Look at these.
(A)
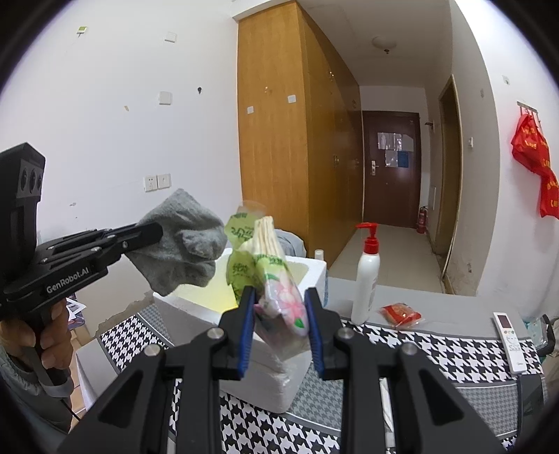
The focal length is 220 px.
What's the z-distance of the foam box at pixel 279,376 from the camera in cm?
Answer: 18 cm from the camera.
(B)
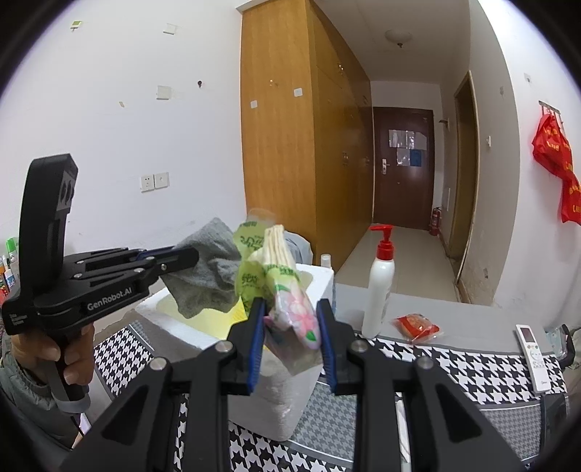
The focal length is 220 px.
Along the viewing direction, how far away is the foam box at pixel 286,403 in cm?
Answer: Maybe 16 cm.
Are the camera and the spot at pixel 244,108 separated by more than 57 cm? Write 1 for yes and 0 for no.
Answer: 1
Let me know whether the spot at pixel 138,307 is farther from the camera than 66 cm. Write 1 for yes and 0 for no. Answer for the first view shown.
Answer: 1
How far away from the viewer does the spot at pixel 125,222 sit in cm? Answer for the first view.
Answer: 93 cm from the camera.
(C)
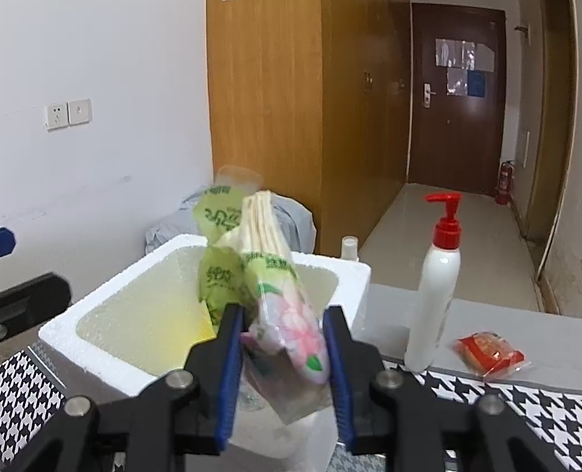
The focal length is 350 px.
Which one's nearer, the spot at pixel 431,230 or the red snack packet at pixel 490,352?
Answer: Closer: the red snack packet at pixel 490,352
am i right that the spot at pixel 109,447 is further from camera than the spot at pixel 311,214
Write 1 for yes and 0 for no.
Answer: 0
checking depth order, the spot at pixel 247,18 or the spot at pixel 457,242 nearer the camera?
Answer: Closer: the spot at pixel 457,242
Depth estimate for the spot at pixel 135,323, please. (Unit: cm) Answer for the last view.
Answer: Close to 24 cm.
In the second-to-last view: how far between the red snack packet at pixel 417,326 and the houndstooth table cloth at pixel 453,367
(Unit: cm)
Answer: It comes to 11 cm.
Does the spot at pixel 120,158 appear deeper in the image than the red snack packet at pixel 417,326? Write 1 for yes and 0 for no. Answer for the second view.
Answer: 1
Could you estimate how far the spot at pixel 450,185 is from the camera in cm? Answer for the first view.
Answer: Somewhere near 190 cm.
